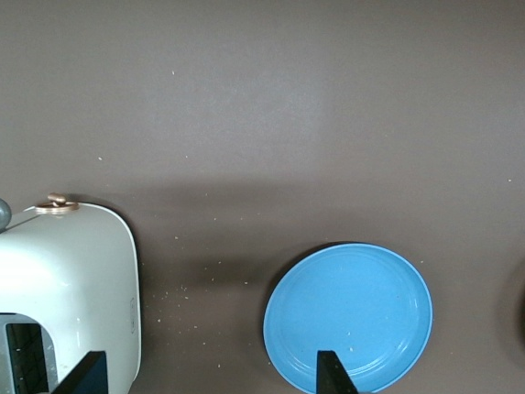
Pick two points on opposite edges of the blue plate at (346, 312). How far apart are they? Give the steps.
Actual span ≈ 20.0 cm
Edges: (263, 322), (433, 314)
Apparent span = √((433 − 263)² + (322 − 314)²) = 170 px
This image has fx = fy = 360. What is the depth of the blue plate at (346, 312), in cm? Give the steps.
Depth = focal length × actual span ÷ apparent span = 360 × 20.0 ÷ 170 = 42.4 cm
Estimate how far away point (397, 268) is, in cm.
41.1
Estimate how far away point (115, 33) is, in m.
0.36
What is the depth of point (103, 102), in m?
0.37
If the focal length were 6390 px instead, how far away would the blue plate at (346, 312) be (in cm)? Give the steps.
Depth = focal length × actual span ÷ apparent span = 6390 × 20.0 ÷ 170 = 751.8 cm
